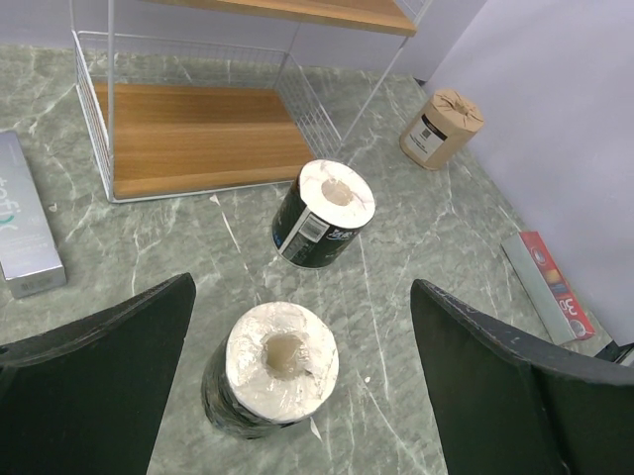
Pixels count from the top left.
Can I get the width of the black-wrapped paper towel roll at (329, 205)? Answer: 9.2 cm
Which one is closer up, the grey box at (30, 257) or the black-wrapped paper towel roll at (329, 205)? Answer: the grey box
Judging from the image, how far is the black-wrapped paper towel roll at (329, 205) from the grey box at (30, 257)? Answer: 29.0 cm
